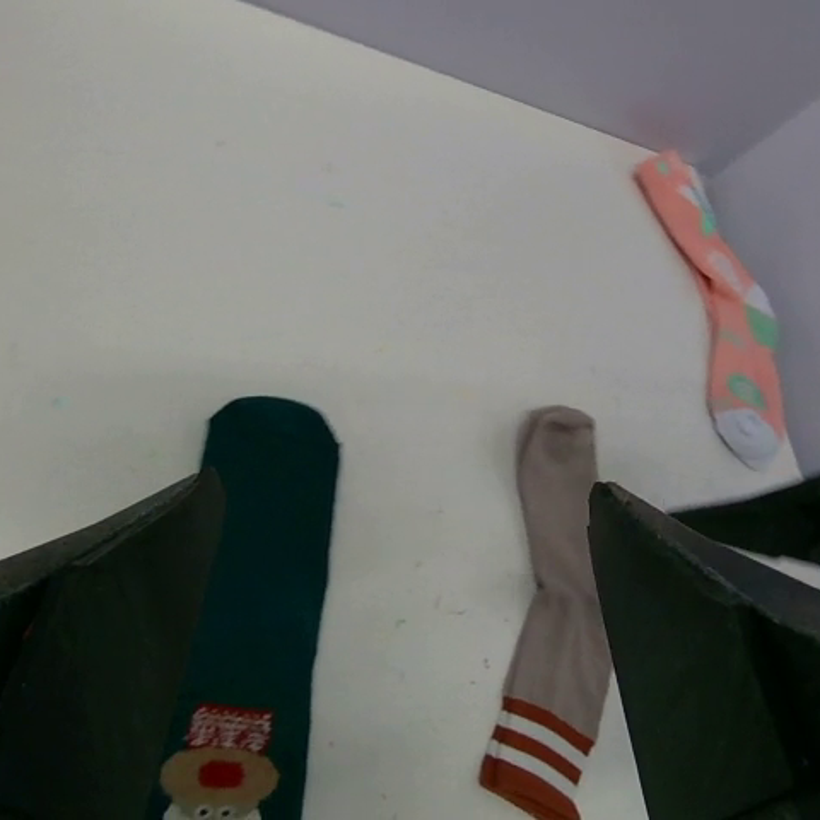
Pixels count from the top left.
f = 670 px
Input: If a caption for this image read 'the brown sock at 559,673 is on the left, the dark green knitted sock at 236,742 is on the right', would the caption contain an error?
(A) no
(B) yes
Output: (B) yes
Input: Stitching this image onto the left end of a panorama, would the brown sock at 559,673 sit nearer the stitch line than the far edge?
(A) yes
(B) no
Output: (A) yes
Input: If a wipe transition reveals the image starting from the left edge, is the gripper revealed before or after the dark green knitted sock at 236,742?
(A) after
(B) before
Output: (A) after
